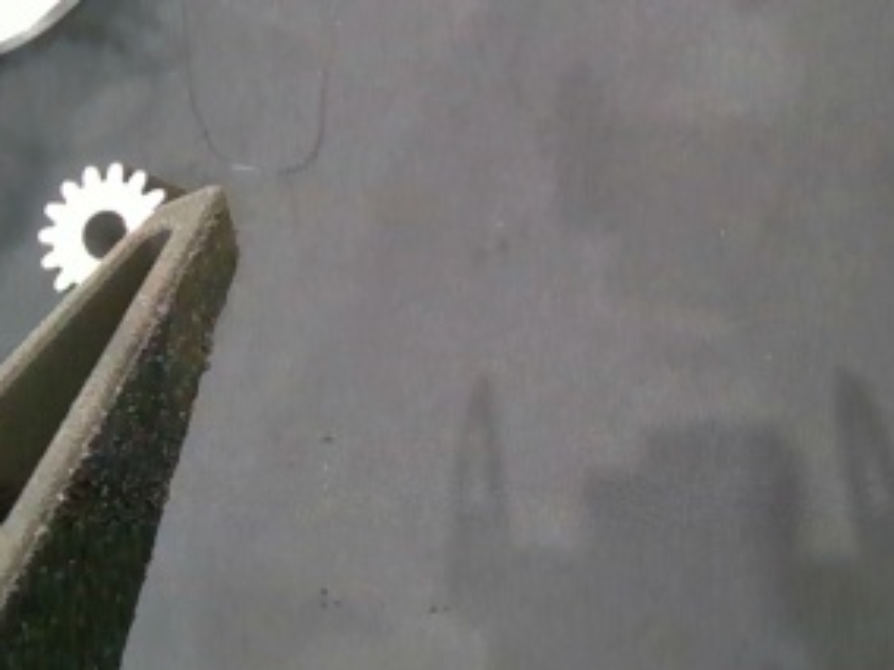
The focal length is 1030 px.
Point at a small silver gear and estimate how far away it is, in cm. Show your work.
Pixel: (111, 202)
Opposite edges: (41, 263), (139, 170)
Apparent size = √((139 - 41)² + (263 - 170)²) = 135 px
Physical size ≈ 3.9 cm
Depth = focal length · physical size / apparent size = 1030 · 3.9 / 135 = 29.8 cm
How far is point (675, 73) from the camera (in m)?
0.304
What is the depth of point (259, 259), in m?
0.315
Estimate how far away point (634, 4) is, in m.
0.309
